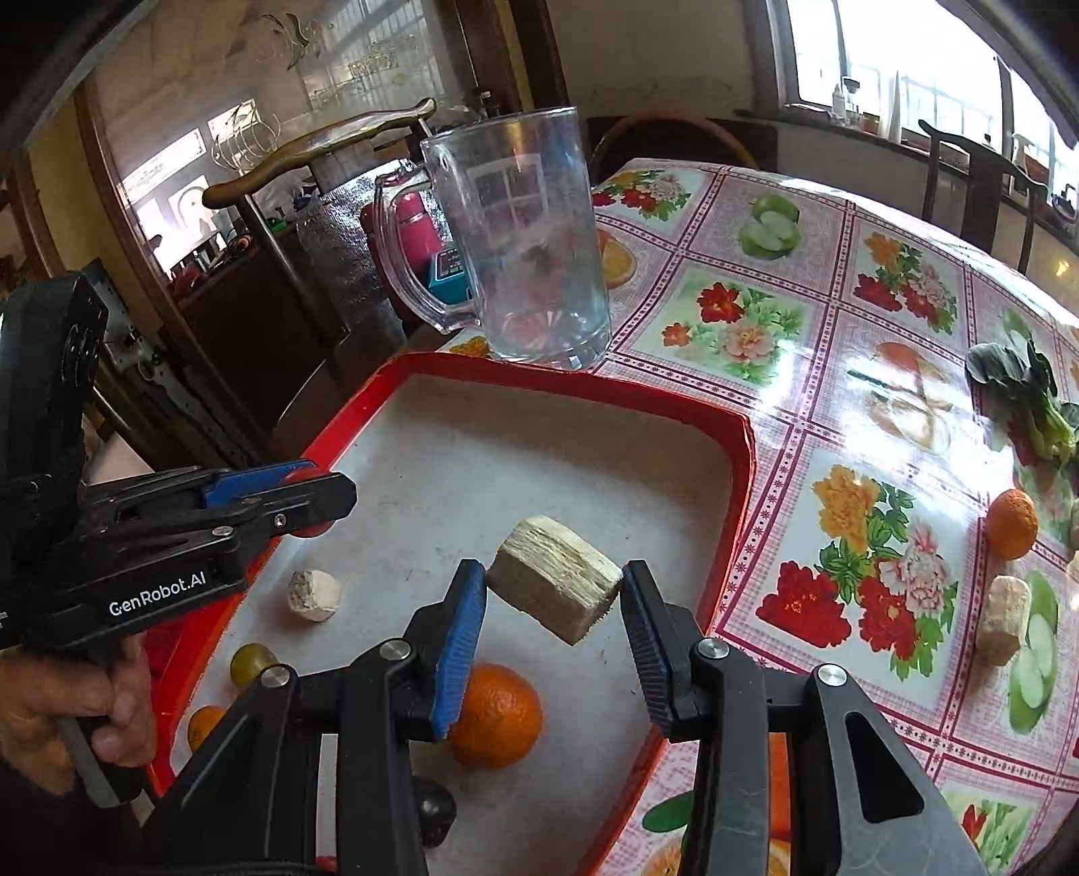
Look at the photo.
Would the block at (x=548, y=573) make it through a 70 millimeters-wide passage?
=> Yes
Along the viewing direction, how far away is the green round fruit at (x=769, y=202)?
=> 265 millimeters
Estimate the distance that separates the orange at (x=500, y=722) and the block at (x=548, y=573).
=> 49 millimeters
